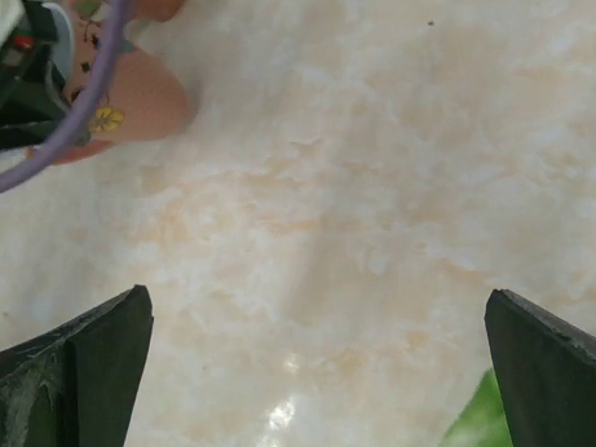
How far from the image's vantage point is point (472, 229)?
336mm

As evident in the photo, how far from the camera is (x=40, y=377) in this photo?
94 millimetres

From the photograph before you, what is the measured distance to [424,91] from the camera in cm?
36.6

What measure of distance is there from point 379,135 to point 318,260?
0.312ft

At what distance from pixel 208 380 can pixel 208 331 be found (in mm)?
36

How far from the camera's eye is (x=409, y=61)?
375 mm

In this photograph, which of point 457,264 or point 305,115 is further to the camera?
point 305,115

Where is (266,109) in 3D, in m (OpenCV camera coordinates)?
(-0.023, -0.087, 0.429)

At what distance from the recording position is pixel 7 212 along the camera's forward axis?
576 millimetres

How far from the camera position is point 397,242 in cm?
36.0

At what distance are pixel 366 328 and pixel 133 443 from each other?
0.719ft

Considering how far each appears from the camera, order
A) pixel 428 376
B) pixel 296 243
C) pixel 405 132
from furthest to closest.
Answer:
1. pixel 296 243
2. pixel 405 132
3. pixel 428 376

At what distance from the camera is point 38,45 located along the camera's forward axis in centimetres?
26.8

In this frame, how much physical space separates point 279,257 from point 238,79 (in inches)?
5.92

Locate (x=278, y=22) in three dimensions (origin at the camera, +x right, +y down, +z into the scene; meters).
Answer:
(-0.014, -0.157, 0.437)

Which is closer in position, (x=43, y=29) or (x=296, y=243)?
(x=43, y=29)

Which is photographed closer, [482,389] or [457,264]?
[482,389]

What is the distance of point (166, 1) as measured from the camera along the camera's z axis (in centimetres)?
47.6

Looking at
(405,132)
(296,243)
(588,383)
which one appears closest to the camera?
(588,383)

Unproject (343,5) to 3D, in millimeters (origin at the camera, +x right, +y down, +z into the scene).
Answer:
(34, -160, 409)

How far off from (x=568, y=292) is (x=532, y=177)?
70 millimetres

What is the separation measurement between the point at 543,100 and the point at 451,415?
196 mm

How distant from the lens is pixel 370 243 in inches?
14.51
